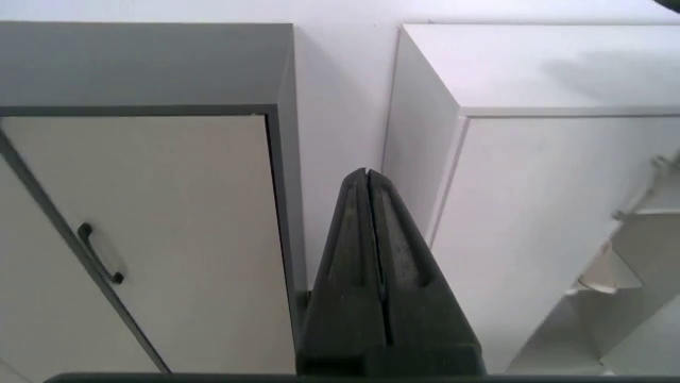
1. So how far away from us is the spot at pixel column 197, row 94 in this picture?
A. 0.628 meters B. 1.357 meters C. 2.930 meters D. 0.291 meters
D.
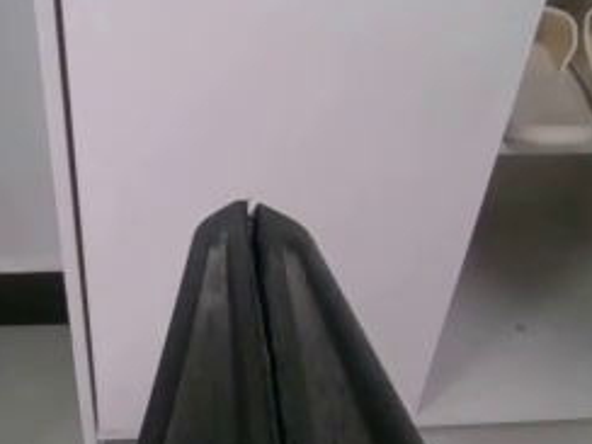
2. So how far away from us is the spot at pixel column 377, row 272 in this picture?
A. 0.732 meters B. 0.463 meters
B.
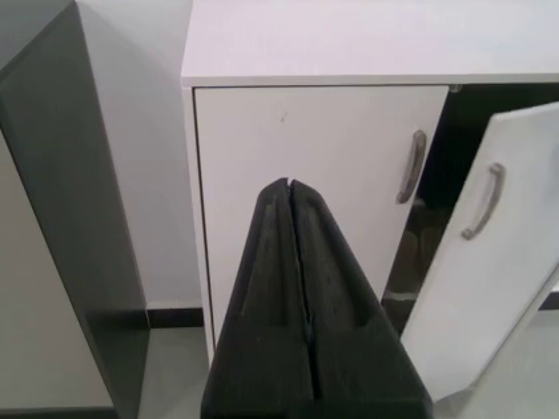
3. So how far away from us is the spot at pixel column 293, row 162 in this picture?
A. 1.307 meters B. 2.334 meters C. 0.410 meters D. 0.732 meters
C.
